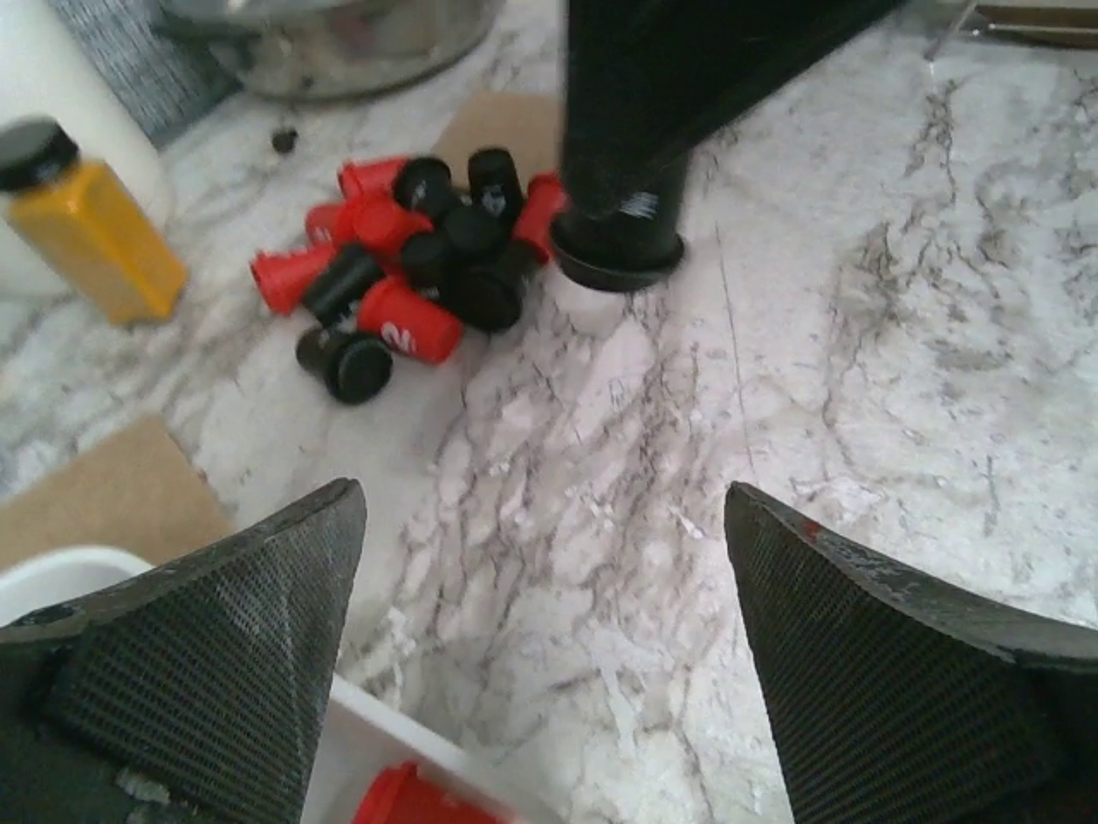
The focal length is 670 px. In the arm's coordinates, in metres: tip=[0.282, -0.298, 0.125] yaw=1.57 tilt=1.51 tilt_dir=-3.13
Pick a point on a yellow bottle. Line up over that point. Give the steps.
Yellow bottle: pixel (71, 210)
Where the gripper would land: (579, 657)
Error right in the image ≈ -0.232 m
Error up in the image ≈ 0.196 m
Image right, in the arm's axes = (cos(yaw), sin(yaw)) = (cos(1.57), sin(1.57)) = (0.001, 1.000)
Image up, in the arm's axes = (-sin(yaw), cos(yaw)) = (-1.000, 0.001)
Move = error right × image right + error up × image up = -0.232 × (0.001, 1.000) + 0.196 × (-1.000, 0.001) = (-0.196, -0.232) m
Target = tip + move = (0.282, -0.298) + (-0.196, -0.232) = (0.086, -0.530) m
Length of the move = √((-0.196)² + (-0.232)²) = 0.304 m
Lined up to begin with (within 0.02 m)? 0.304 ≥ 0.02, so no
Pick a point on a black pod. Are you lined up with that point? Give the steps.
Black pod: pixel (352, 361)
Where the gripper would land: (579, 657)
Error right in the image ≈ -0.097 m
Error up in the image ≈ 0.128 m
Image right, in the arm's axes = (cos(yaw), sin(yaw)) = (cos(1.57), sin(1.57)) = (0.001, 1.000)
Image up, in the arm's axes = (-sin(yaw), cos(yaw)) = (-1.000, 0.001)
Move = error right × image right + error up × image up = -0.097 × (0.001, 1.000) + 0.128 × (-1.000, 0.001) = (-0.128, -0.097) m
Target = tip + move = (0.282, -0.298) + (-0.128, -0.097) = (0.154, -0.395) m
Length of the move = √((-0.128)² + (-0.097)²) = 0.161 m
Lined up (within 0.02 m)? 0.161 ≥ 0.02, so no
